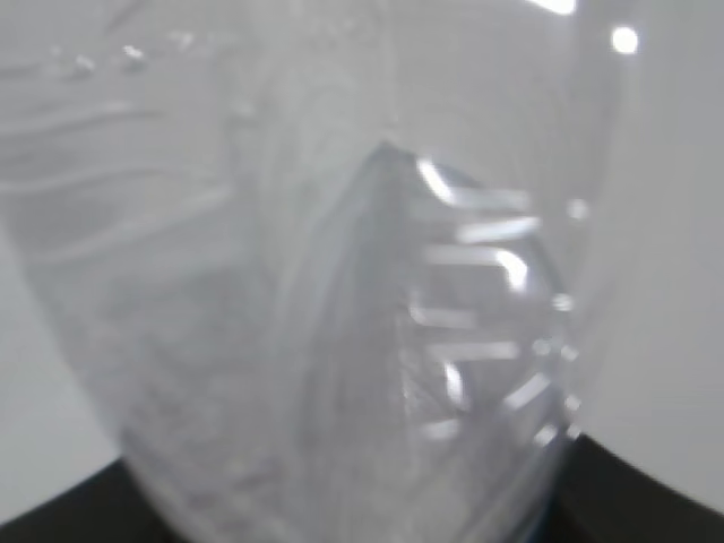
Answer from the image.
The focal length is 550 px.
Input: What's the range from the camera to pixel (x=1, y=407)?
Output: 10.7 inches
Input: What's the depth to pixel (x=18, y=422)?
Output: 10.7 inches
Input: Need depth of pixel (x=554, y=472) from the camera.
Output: 2.9 inches
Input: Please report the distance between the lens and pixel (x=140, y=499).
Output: 2.6 inches
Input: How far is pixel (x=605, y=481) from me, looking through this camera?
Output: 2.8 inches
